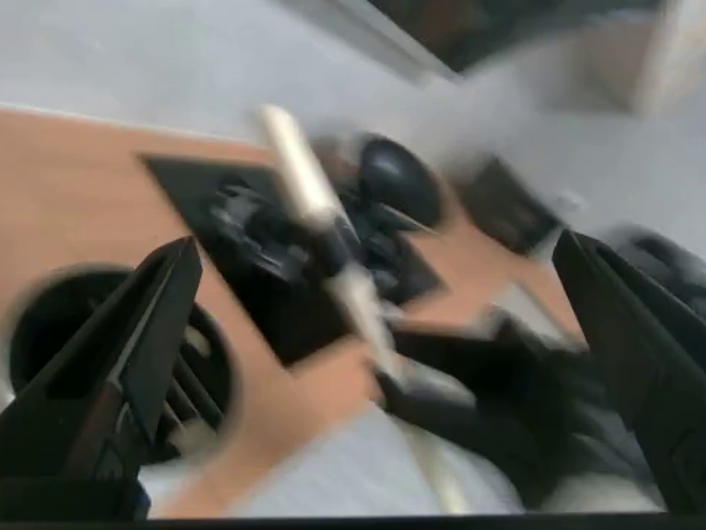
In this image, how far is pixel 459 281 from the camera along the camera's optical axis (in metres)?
1.096

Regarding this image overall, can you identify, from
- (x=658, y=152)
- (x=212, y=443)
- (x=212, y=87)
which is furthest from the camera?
(x=658, y=152)

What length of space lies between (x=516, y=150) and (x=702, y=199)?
58.2cm

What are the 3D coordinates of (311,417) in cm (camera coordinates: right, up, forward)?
(-5.3, -19.2, 59.5)

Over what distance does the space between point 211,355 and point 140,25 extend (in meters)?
0.525

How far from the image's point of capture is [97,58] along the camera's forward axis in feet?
1.995

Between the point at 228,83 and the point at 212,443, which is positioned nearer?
the point at 212,443

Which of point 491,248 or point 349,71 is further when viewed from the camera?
point 491,248

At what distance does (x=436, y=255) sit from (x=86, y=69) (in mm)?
776

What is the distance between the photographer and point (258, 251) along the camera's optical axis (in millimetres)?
732

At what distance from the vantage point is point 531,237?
1.458m

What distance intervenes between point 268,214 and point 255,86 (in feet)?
0.730

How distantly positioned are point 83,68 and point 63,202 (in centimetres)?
20.5

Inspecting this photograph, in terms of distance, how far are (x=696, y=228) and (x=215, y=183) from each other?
55.20 inches

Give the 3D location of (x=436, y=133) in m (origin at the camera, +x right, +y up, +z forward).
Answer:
(0.236, 0.377, 1.355)

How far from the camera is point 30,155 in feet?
1.760

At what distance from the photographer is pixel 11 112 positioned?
559 millimetres

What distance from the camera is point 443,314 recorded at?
0.944m

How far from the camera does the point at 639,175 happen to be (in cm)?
151.4

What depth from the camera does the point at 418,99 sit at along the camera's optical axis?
1.147m

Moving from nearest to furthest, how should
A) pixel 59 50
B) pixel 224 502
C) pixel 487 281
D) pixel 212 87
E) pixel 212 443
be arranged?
pixel 212 443 → pixel 224 502 → pixel 59 50 → pixel 212 87 → pixel 487 281

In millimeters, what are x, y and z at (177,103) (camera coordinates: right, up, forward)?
(-281, 258, 749)

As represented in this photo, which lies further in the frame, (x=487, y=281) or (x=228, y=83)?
(x=487, y=281)
